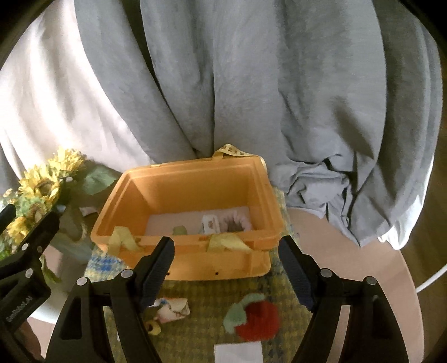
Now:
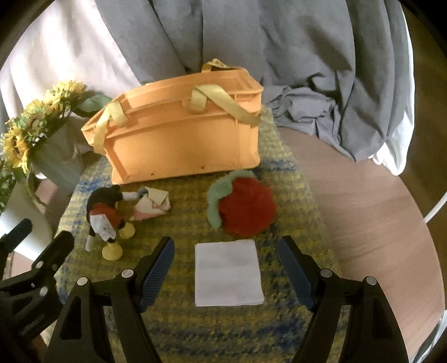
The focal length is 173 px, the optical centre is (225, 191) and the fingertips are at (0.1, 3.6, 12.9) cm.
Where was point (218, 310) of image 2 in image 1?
out of view
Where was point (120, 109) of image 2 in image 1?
[131, 238]
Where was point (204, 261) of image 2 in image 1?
[221, 357]
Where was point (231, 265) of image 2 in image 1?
[243, 360]
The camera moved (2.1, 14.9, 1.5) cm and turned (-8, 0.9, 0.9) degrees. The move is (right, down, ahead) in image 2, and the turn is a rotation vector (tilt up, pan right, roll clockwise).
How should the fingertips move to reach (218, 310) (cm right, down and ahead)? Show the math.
Match in image 1: out of view, so can't triangulate
Depth by eye ~ 15.9 cm
Right of the camera ~ -0.9 cm
Down from the camera ~ 13.3 cm
From the fingertips = (right, down, depth) - fingertips = (-0.9, 13.3, 15.9) - (0.1, 3.6, 12.9) = (-1.0, 9.7, 3.0) cm
Is that point where the fingertips would close? no
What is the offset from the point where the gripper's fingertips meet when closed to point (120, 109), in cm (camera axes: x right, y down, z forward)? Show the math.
Match in image 1: (131, 238)
Lens distortion: too large to triangulate
Depth by eye ~ 18.3 cm
Right of the camera ~ -14.4 cm
Down from the camera ~ -11.2 cm
From the fingertips = (right, down, depth) - fingertips = (-14.4, -11.2, 18.3) - (0.1, 3.6, 12.9) = (-14.5, -14.8, 5.4) cm
Is that point where the fingertips would close? no
